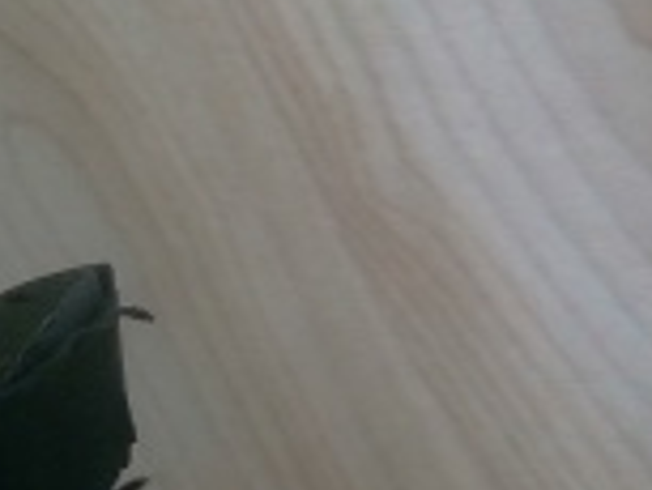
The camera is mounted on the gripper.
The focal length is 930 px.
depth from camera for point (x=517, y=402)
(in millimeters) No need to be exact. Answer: around 192 mm
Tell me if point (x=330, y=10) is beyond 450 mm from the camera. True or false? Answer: false
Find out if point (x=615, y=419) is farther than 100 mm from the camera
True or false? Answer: true
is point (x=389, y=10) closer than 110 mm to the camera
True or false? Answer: false
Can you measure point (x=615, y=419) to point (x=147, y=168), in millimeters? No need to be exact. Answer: around 110 mm
